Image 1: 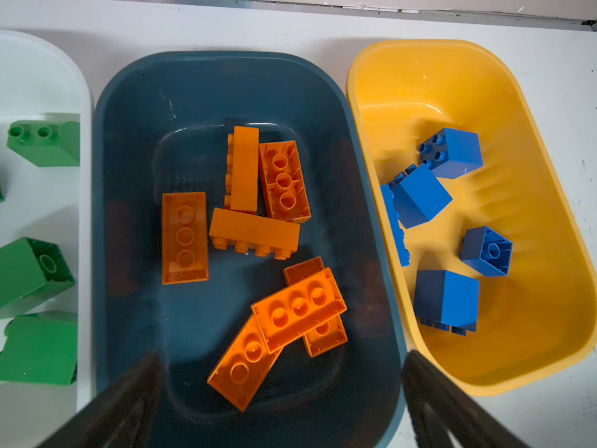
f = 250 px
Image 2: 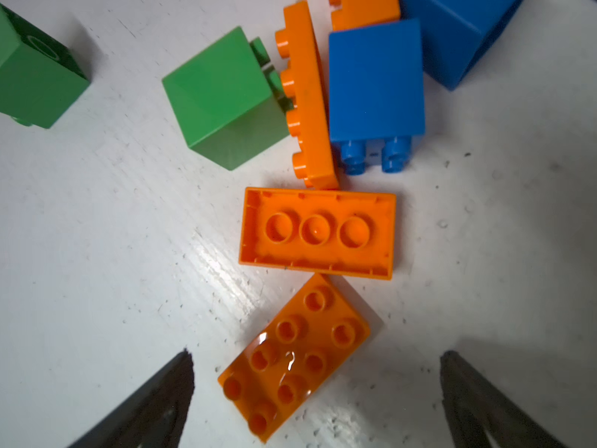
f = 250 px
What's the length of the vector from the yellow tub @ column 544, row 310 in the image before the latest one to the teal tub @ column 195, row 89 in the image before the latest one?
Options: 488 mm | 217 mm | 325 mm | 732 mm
325 mm
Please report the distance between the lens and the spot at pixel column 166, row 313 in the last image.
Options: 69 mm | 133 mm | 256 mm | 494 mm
133 mm
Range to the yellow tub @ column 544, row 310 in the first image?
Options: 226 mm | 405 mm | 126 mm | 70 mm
226 mm
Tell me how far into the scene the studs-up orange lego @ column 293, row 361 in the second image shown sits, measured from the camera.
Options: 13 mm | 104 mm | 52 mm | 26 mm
104 mm
